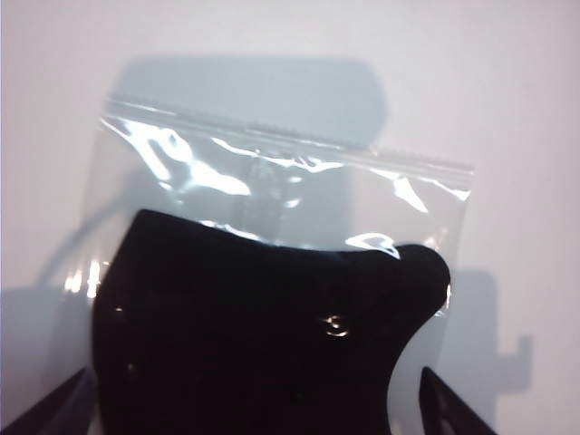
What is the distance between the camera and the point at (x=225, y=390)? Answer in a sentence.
The distance from the camera to the point at (x=225, y=390) is 4.7 in.

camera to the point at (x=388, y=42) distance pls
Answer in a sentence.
From where the picture was taken, the point at (x=388, y=42) is about 5.2 in away.

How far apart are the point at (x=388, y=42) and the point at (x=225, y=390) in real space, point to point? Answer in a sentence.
The 3D distance between the point at (x=388, y=42) and the point at (x=225, y=390) comes to 4.7 in.

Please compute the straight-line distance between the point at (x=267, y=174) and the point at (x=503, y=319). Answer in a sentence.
As the crow flies, the point at (x=267, y=174) to the point at (x=503, y=319) is 3.7 in.

